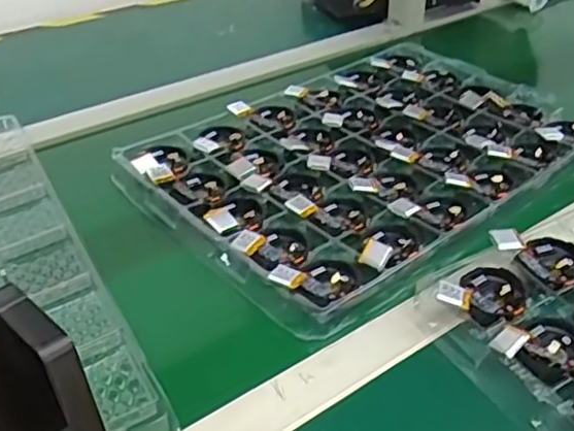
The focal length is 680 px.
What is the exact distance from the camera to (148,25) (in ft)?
3.417

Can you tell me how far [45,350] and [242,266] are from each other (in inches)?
13.02

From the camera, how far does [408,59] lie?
0.856 meters

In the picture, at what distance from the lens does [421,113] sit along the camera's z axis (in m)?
0.721

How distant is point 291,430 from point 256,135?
365 millimetres

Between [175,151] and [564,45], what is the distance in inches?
38.69

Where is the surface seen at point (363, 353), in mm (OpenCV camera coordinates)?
(52, 94, 459)

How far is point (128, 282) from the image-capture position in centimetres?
79.3

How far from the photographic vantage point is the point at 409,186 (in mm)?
627

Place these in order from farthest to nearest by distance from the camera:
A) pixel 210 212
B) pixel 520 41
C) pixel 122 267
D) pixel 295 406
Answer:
pixel 520 41 → pixel 122 267 → pixel 210 212 → pixel 295 406

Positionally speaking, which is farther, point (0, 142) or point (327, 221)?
point (0, 142)

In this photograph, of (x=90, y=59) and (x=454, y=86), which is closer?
(x=454, y=86)

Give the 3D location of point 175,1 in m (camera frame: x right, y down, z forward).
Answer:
(-0.177, -0.341, 1.085)

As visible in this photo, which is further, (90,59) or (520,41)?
(520,41)

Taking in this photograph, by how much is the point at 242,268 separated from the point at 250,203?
0.096m

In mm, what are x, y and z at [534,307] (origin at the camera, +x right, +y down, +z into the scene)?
(178, 66, 482)

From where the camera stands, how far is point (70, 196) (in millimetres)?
767

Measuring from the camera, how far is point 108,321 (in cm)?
49.8

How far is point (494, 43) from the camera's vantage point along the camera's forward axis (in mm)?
1521

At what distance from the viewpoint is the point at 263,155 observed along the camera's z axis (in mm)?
680

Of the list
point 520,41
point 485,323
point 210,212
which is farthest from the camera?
point 520,41

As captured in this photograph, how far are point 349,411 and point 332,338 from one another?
0.078 m

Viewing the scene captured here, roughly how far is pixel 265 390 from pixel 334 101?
1.333 feet
